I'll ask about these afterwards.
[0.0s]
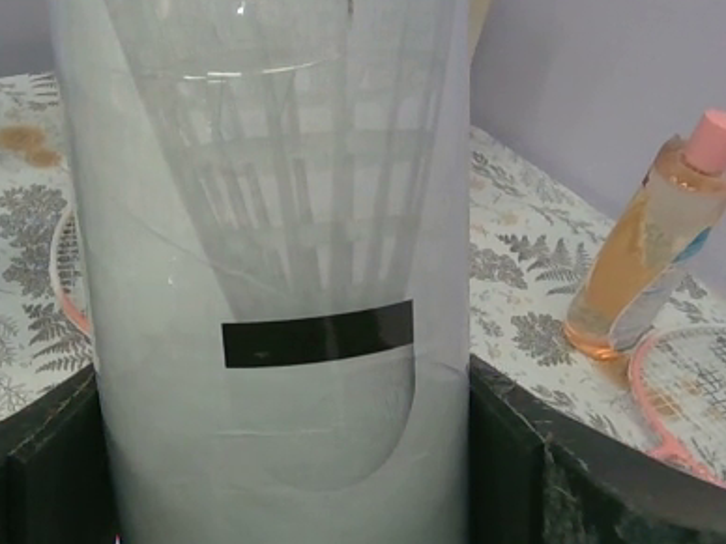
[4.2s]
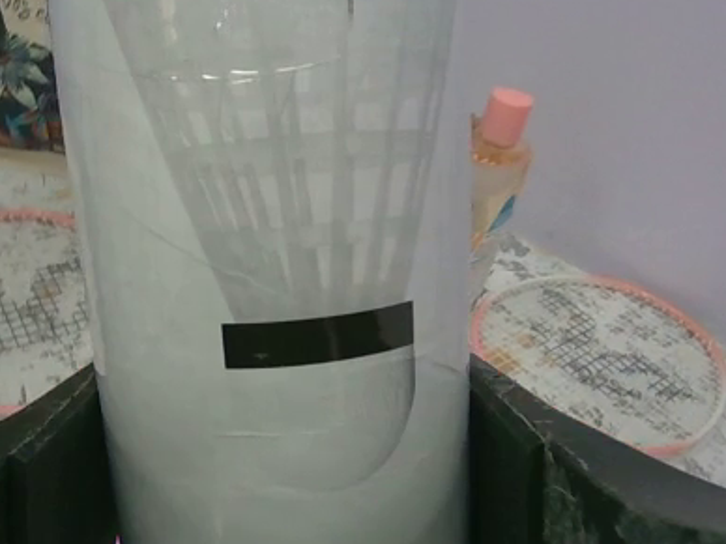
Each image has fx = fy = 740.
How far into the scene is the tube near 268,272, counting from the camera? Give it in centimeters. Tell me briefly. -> Somewhere near 9.0 cm.
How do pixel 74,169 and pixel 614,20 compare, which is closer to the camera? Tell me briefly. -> It's pixel 74,169.
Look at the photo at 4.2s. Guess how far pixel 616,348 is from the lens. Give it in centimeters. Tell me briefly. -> Roughly 65.6 cm.
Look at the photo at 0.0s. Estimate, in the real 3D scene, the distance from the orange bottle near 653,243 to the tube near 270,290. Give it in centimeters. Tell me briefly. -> approx 48.7 cm
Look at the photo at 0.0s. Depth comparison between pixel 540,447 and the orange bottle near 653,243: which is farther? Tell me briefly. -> Probably the orange bottle near 653,243.
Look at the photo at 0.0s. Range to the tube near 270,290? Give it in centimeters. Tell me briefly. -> That's 9.1 cm.
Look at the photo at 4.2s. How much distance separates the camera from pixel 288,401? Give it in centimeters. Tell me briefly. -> 9.3 cm or so.
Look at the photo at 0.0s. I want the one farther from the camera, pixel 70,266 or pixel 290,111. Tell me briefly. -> Pixel 70,266 is more distant.
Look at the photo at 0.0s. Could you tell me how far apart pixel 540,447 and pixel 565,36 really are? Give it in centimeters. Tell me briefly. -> It comes to 73.4 cm.
